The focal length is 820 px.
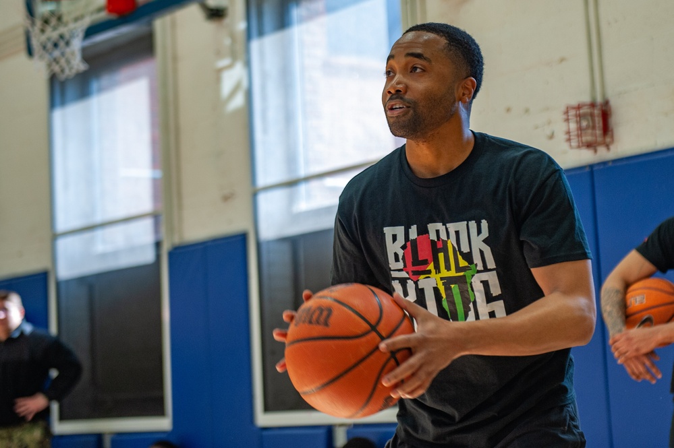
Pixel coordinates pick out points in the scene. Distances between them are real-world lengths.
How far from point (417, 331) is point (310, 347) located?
441 mm

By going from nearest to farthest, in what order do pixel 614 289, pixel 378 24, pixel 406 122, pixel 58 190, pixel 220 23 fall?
pixel 406 122 < pixel 614 289 < pixel 378 24 < pixel 220 23 < pixel 58 190

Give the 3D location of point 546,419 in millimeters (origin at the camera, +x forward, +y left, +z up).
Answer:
(2418, -620, -578)

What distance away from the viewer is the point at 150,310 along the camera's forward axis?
783 cm

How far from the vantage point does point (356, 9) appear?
641cm

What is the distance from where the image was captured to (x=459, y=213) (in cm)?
254

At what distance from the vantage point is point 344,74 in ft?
21.3

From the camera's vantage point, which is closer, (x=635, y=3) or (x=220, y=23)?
(x=635, y=3)

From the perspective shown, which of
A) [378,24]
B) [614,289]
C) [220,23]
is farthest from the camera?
[220,23]

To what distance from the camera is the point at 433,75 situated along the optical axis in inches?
106

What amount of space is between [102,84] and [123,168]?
3.36ft

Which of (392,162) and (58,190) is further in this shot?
(58,190)

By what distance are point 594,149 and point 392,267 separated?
2.62m

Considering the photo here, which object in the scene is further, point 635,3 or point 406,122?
point 635,3

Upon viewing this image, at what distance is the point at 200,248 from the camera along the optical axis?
727 centimetres

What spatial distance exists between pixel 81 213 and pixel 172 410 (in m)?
2.48

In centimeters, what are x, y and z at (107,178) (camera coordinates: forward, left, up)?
(840, 236, 46)

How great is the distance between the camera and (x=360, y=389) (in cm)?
222

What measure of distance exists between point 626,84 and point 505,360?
9.21 feet

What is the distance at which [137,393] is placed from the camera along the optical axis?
7.82m

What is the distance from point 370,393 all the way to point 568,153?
3161 mm

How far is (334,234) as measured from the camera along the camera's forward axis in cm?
290

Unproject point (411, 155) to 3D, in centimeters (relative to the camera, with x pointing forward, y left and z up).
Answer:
(274, -25, 23)
